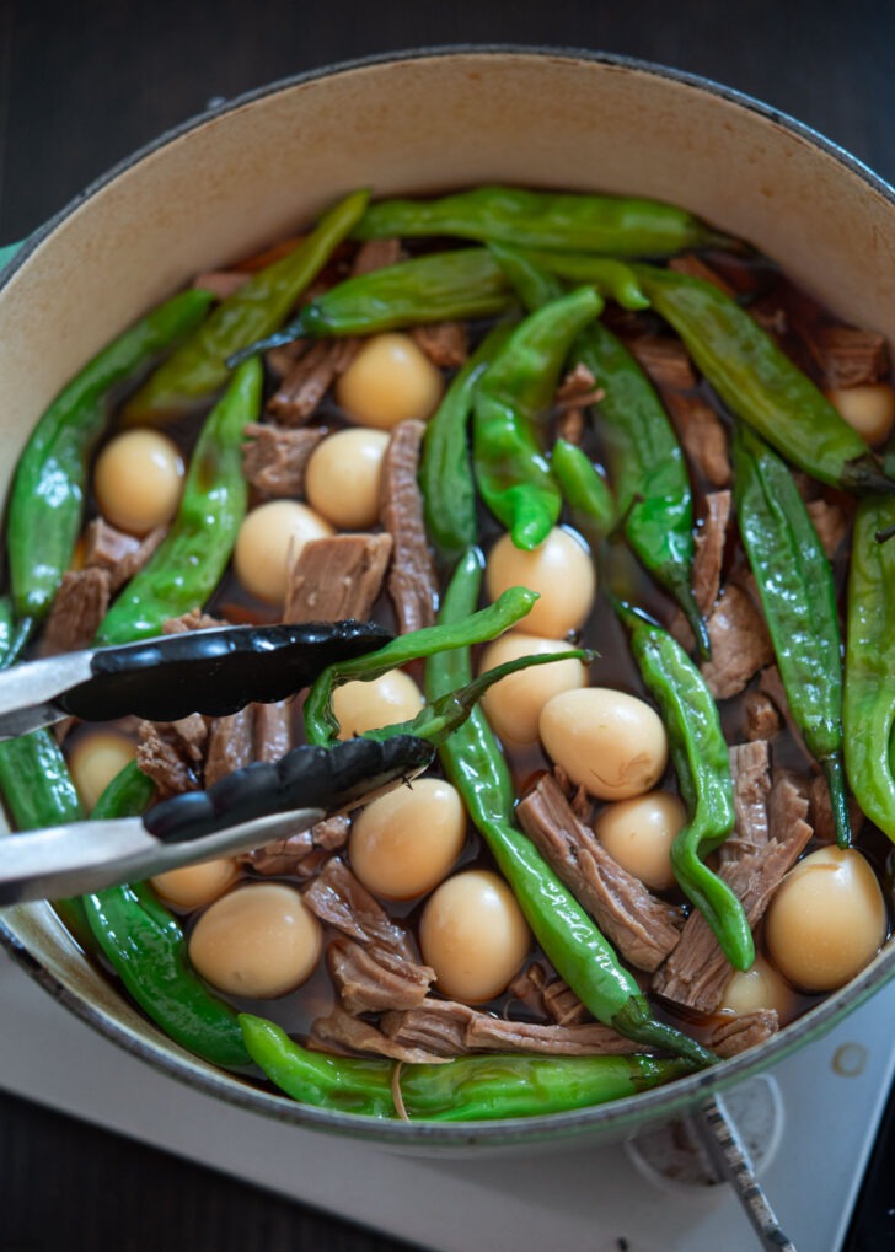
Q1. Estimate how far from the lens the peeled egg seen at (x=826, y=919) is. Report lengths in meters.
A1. Around 0.362 m

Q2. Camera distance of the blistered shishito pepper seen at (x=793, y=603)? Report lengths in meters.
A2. Around 0.392 m

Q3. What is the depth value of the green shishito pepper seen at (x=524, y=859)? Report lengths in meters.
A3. Around 0.373 m

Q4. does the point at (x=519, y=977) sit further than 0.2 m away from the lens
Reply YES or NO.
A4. YES

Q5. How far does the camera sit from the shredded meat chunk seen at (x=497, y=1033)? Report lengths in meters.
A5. Around 0.361 m

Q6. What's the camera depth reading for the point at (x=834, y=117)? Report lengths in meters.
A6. Around 0.481 m

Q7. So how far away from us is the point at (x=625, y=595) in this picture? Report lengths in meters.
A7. Around 0.401 m

